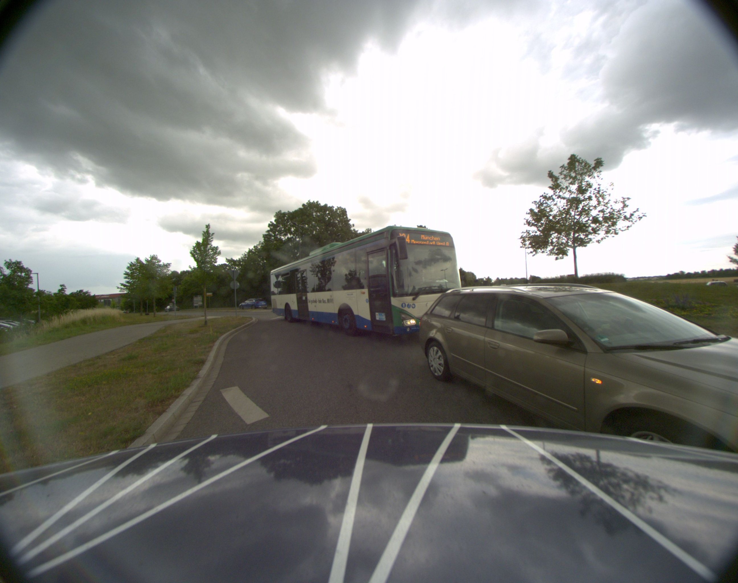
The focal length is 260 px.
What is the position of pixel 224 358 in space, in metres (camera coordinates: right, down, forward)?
(-3.94, 1.73, 6.99)

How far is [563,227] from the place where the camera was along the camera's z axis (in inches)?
589

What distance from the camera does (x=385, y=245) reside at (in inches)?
250

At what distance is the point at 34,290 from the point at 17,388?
24.8 meters

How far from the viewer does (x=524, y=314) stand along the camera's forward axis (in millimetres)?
2672

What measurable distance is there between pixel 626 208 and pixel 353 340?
16.0 meters

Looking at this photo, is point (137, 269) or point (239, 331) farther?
point (137, 269)

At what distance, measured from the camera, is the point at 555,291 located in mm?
12715

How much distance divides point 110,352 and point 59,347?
4018 mm

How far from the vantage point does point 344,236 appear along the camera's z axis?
134 ft

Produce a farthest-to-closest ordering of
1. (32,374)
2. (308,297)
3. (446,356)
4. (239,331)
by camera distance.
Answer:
(239,331), (308,297), (32,374), (446,356)

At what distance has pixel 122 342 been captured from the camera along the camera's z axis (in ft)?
32.8

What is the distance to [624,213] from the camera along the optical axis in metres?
13.1

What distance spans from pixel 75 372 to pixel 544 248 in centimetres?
2320

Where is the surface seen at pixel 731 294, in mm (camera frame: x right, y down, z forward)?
(13897, 5, 9970)

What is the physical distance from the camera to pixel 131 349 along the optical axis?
27.2 ft

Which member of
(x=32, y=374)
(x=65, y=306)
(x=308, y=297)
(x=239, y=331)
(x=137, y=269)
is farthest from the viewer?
(x=65, y=306)

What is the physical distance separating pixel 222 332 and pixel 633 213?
68.3 feet

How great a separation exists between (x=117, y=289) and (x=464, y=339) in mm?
38039

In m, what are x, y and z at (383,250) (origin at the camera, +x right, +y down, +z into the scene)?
(0.32, -1.09, 6.43)

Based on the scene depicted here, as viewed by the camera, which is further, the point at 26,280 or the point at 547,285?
the point at 26,280

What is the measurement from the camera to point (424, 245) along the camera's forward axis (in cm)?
688
